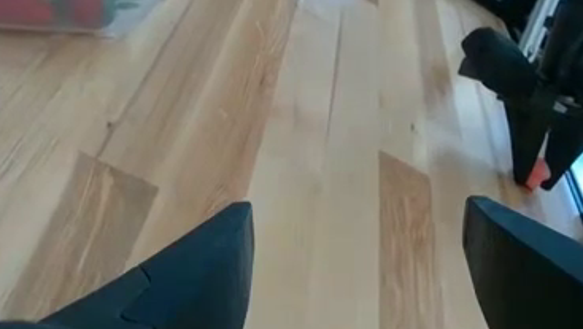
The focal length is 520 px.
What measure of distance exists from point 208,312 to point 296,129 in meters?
0.26

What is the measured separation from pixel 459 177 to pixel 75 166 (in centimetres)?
28.8

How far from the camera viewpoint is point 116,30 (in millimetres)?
296

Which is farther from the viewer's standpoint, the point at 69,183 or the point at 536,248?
the point at 69,183

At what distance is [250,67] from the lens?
354 millimetres

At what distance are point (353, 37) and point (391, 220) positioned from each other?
0.20 metres

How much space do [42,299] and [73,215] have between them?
39mm

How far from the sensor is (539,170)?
448 mm

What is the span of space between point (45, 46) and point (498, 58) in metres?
0.32

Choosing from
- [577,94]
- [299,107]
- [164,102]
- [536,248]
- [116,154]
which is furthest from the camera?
[577,94]

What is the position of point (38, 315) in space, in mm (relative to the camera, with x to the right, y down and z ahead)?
(-93, 55, 195)

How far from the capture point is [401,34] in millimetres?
524

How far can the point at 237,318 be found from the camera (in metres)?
0.09

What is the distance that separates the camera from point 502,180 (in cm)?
44.2

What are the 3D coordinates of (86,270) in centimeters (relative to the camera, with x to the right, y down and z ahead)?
(-8.3, 4.3, 21.3)

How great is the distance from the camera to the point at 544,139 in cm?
42.8

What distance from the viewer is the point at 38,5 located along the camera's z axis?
9.86 inches

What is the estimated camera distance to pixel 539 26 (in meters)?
0.69

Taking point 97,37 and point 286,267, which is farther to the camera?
point 97,37

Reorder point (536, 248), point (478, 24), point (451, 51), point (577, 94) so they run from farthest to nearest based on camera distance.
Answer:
point (478, 24)
point (451, 51)
point (577, 94)
point (536, 248)

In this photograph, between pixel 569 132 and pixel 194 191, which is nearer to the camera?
pixel 194 191

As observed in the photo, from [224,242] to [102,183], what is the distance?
17.4 centimetres

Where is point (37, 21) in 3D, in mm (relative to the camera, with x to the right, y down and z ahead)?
(-130, -73, 261)
